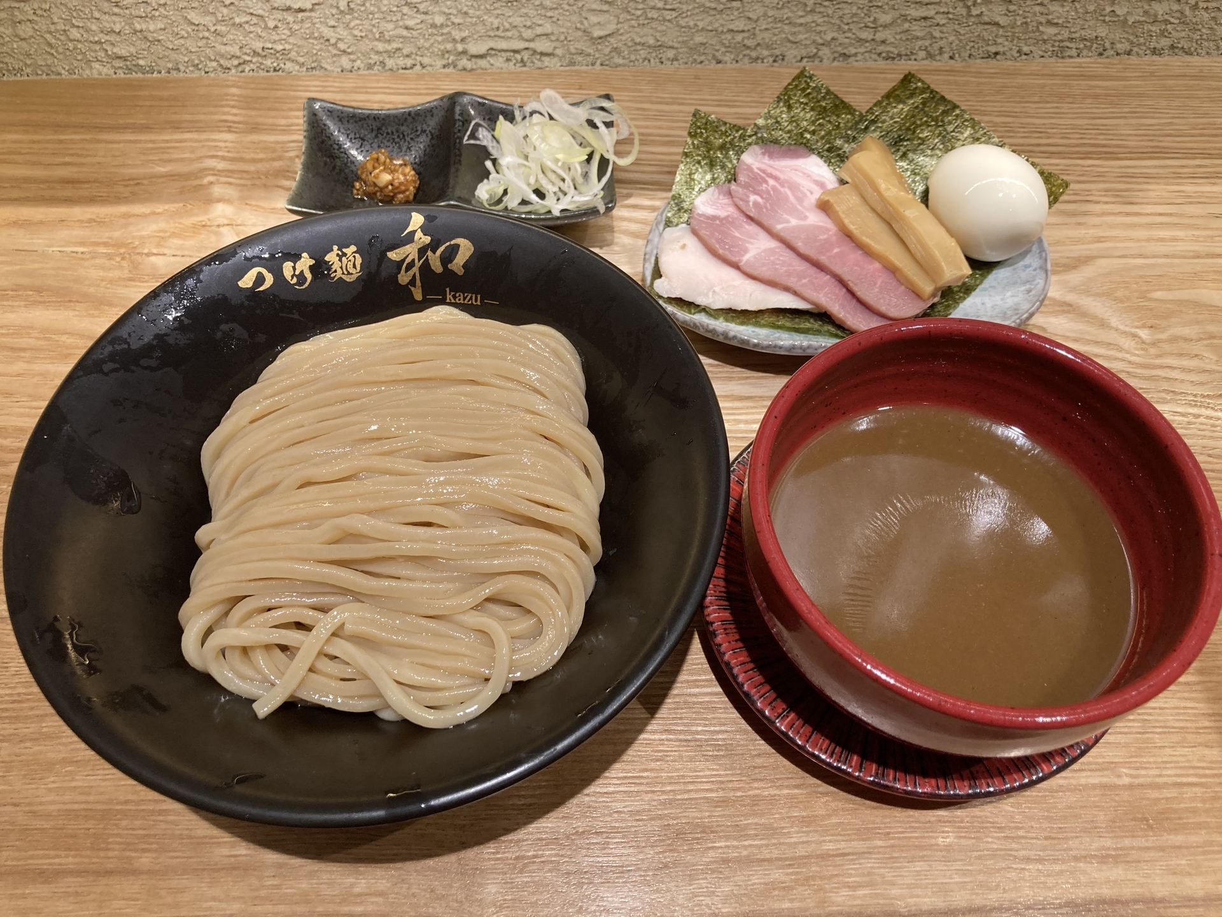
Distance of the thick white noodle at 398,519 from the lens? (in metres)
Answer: ~0.269 metres
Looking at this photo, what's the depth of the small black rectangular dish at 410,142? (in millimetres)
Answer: ~442 millimetres
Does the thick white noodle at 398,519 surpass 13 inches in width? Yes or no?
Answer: no
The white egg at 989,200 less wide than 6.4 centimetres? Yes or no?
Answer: yes
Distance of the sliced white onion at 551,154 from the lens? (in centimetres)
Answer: ~41.5 centimetres
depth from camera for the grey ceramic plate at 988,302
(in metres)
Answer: ~0.371 metres
